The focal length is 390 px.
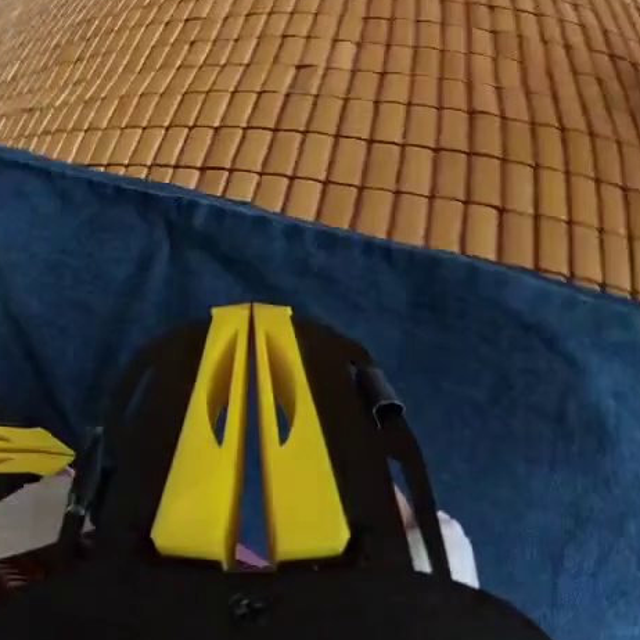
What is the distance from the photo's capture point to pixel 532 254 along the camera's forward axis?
0.812 feet

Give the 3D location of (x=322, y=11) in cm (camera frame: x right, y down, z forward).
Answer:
(1.6, -31.4, 32.8)

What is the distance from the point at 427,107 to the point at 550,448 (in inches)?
10.26

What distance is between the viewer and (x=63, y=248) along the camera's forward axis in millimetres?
280

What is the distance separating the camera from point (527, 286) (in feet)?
0.761

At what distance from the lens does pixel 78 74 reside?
36.2 cm

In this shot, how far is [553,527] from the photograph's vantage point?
20.9 centimetres

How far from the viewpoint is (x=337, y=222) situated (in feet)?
0.885

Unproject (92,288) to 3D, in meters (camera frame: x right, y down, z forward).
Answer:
(-0.178, -0.024, 0.271)

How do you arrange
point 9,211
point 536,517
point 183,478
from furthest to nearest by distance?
point 9,211
point 536,517
point 183,478

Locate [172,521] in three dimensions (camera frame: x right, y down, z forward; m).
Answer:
(-0.024, 0.036, 0.059)

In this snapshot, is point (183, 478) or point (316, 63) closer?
point (183, 478)

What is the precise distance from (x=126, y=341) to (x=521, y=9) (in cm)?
49.1

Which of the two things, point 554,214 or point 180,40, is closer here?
point 554,214

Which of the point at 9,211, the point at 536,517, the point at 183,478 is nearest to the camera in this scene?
the point at 183,478

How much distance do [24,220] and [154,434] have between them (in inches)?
13.45

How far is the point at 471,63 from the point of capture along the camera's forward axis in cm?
29.0

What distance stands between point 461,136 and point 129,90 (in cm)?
33.2

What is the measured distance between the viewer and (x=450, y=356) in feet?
0.780

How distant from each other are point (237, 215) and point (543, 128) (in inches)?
9.95

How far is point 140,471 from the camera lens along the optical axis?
6.6cm

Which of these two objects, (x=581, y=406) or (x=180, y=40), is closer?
(x=581, y=406)

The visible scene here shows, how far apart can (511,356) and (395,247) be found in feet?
0.330
